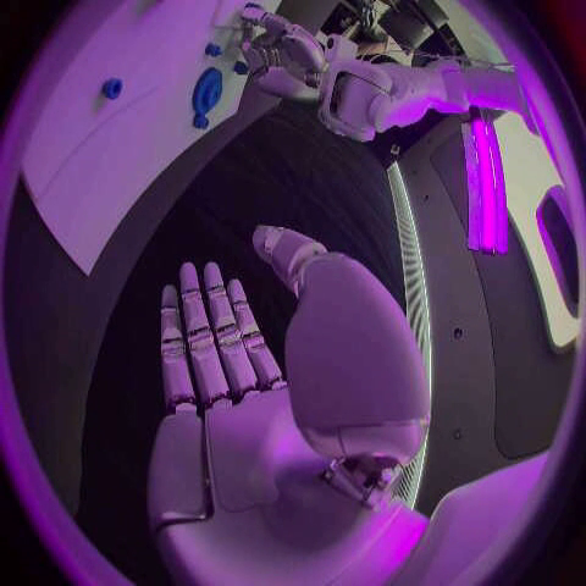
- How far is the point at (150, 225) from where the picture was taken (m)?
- About 0.218 m
